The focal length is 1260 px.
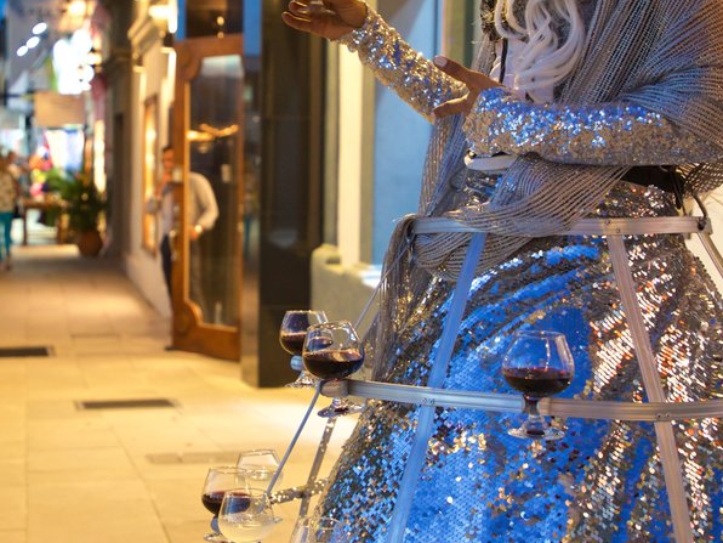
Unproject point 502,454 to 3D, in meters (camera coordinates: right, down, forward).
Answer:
(0.22, 0.28, 1.97)

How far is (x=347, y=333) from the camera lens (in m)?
2.23

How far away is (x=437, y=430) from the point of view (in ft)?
6.64

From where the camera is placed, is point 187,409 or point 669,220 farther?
point 187,409

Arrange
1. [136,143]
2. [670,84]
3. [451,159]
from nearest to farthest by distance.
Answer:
1. [670,84]
2. [451,159]
3. [136,143]

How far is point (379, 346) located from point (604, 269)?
0.46 meters

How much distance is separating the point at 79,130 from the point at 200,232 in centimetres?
2078

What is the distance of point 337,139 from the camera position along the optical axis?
359 inches

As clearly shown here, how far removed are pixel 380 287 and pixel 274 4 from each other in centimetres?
710

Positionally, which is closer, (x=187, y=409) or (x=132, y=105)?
(x=187, y=409)

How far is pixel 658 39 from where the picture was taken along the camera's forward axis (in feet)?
6.77

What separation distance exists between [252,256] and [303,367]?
7.31 meters

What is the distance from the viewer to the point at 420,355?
2151mm

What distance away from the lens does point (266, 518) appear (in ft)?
7.87

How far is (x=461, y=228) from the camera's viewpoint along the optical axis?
7.02ft

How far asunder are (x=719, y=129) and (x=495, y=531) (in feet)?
2.36

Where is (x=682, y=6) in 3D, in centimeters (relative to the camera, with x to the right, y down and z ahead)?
(51, -42, 205)

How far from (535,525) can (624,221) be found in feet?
1.69

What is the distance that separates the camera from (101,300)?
15090mm

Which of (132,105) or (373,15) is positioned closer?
(373,15)

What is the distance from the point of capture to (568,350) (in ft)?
6.22

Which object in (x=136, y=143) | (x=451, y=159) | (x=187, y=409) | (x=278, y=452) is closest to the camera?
(x=451, y=159)

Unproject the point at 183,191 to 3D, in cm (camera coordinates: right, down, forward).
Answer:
(-161, -73, 1129)
